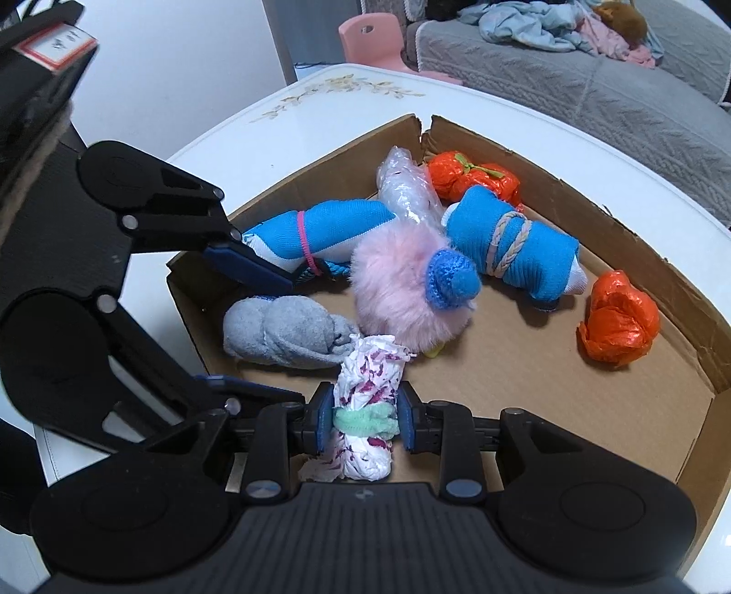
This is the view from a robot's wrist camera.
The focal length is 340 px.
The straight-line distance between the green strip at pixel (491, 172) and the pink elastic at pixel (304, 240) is 5 in.
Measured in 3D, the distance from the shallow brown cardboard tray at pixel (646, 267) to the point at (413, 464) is 7 in.
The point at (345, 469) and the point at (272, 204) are 6 in apart.
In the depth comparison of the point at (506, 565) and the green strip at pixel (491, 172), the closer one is the point at (506, 565).
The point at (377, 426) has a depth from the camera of 5 in.
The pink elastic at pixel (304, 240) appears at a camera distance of 7 in.
